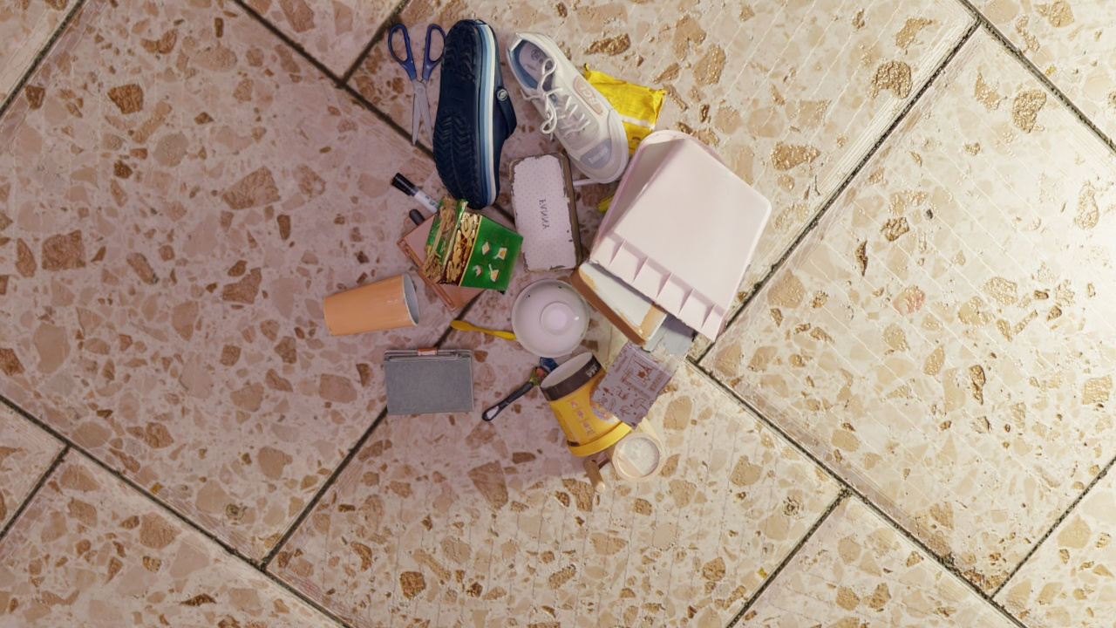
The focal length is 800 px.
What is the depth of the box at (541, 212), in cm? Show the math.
Edges: (537, 155), (551, 271)
True span ≈ 16.8 cm
Span in the image = √((551 - 537)² + (271 - 155)²) = 117 px
Depth = focal length × true span / span in the image = 800 × 16.8 / 117 = 114.9 cm
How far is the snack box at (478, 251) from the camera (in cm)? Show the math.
Edges: (428, 234), (515, 264)
True span ≈ 12.5 cm
Span in the image = √((515 - 428)² + (264 - 234)²) = 92 px
Depth = focal length × true span / span in the image = 800 × 12.5 / 92 = 108.7 cm
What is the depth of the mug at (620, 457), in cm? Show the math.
Edges: (591, 484), (660, 441)
True span ≈ 12.3 cm
Span in the image = √((660 - 591)² + (484 - 441)²) = 81 px
Depth = focal length × true span / span in the image = 800 × 12.3 / 81 = 121.5 cm
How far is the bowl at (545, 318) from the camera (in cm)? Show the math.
Edges: (510, 318), (589, 318)
True span ≈ 11.5 cm
Span in the image = 589 - 510 = 79 px
Depth = focal length × true span / span in the image = 800 × 11.5 / 79 = 116.5 cm
